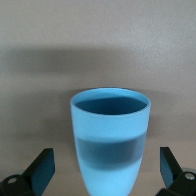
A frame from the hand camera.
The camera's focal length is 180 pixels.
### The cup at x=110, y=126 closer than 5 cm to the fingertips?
yes

